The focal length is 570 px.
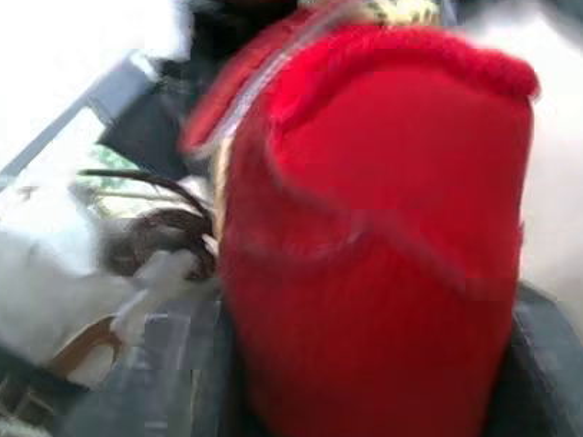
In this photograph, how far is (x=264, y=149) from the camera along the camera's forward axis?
65mm

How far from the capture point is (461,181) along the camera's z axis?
62 millimetres

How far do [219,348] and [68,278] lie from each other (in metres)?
0.14

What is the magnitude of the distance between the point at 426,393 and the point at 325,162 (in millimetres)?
29

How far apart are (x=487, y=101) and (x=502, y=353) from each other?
1.15 inches

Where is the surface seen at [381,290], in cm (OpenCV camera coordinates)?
(1.0, 0.8, 6.0)

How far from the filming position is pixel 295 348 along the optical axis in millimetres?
65

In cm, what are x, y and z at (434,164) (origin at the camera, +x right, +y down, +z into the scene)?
(1.6, -0.6, 6.2)

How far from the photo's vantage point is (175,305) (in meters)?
0.07

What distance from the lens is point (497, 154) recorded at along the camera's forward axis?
2.50 inches

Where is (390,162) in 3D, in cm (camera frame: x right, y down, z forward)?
(1.1, -0.6, 6.2)

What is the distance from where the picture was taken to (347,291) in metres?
0.06

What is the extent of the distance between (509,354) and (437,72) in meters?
0.03

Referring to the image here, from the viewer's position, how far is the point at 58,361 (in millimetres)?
184

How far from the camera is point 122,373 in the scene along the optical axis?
0.210 feet

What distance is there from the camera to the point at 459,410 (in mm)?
66

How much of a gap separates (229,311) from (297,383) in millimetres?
12
